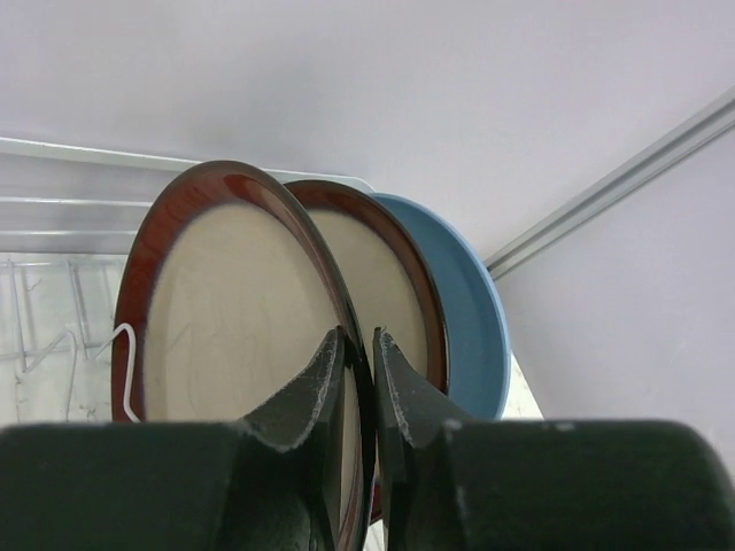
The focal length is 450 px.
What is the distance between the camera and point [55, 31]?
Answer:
19 centimeters
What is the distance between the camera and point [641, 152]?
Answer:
52 centimeters
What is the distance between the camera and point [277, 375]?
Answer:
19 centimeters
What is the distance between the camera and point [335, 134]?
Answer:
32 centimeters
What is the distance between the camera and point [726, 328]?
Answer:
48 centimeters
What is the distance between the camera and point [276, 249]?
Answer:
20 centimeters
